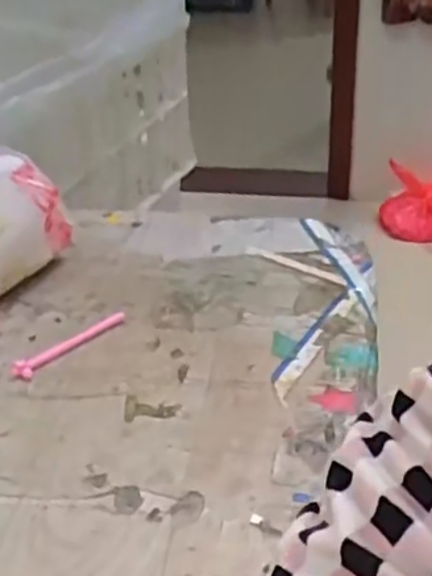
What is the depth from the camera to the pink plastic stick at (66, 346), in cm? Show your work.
Edge pixels: (12, 374), (124, 320)
Real span across the view ≈ 8.4 cm
Span in the image = √((124 - 12)² + (374 - 320)²) = 124 px
Focal length ≈ 760 px
Depth = focal length × real span / span in the image = 760 × 8.4 / 124 = 51.5 cm
